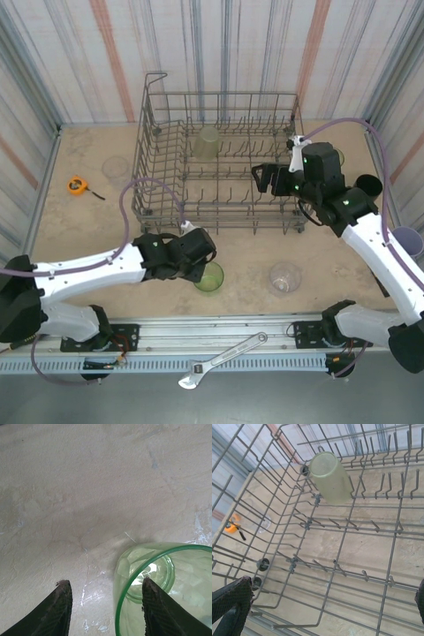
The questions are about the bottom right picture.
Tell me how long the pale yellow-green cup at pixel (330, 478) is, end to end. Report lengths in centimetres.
close to 12.6 centimetres
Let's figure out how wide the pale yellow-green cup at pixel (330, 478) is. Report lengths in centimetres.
About 6.9 centimetres across.
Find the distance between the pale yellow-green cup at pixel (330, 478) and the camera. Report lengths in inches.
I'd say 13.0 inches.
